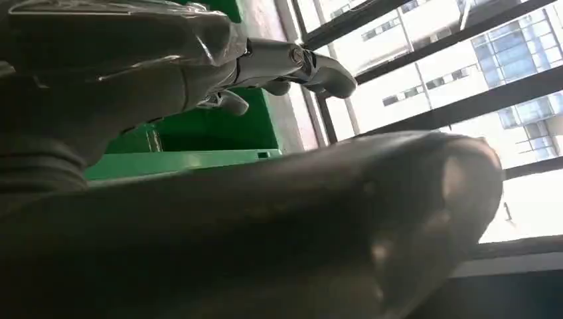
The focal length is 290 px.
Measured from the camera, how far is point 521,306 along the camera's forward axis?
0.750 feet
